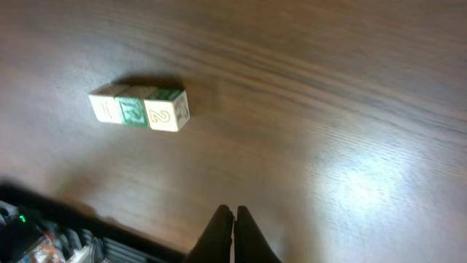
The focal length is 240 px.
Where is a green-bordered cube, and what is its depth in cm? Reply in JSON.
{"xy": [128, 98], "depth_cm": 21.8}
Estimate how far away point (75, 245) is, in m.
0.418
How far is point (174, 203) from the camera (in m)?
0.329
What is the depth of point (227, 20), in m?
0.190
